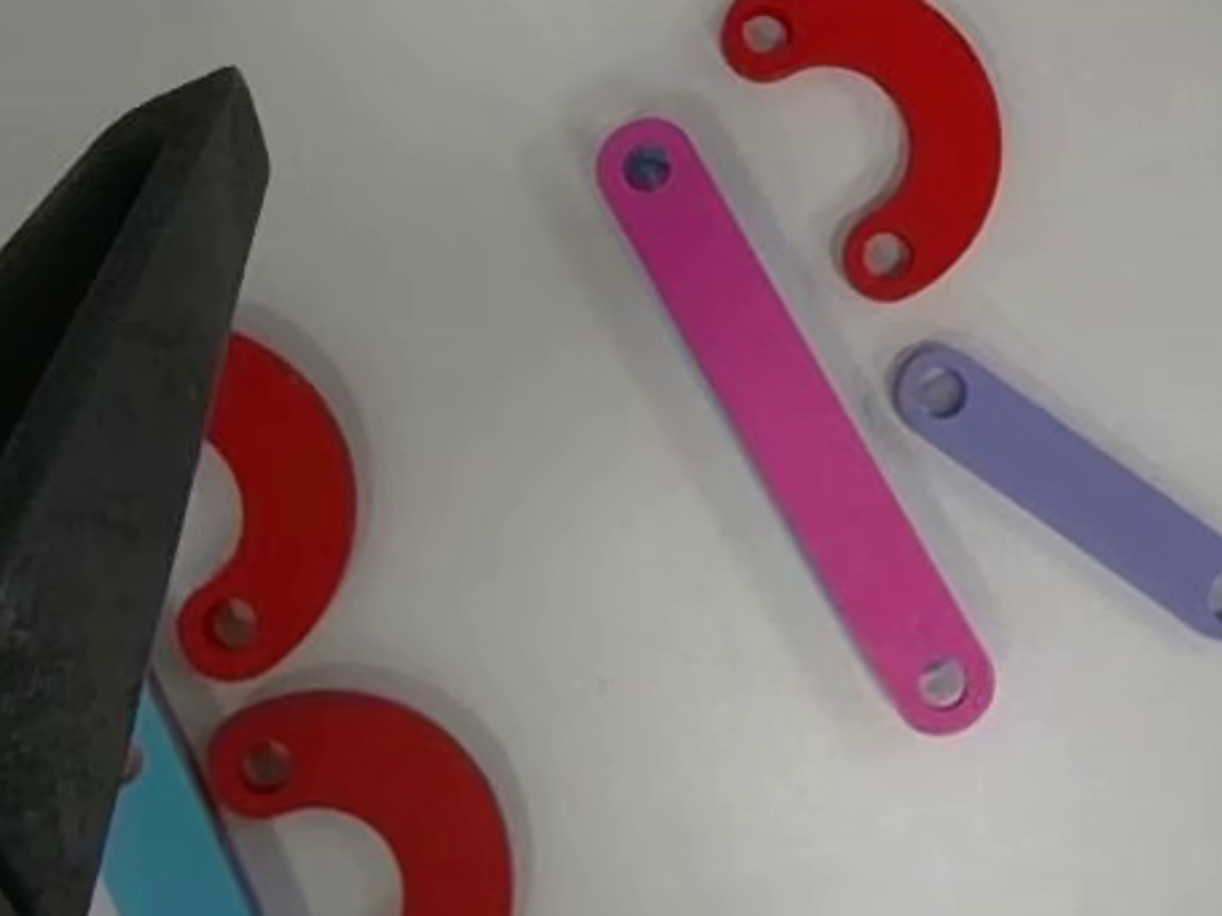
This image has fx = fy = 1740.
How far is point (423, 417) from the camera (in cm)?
33.5
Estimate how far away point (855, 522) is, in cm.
33.1
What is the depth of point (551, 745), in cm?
33.0
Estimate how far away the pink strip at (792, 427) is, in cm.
33.3
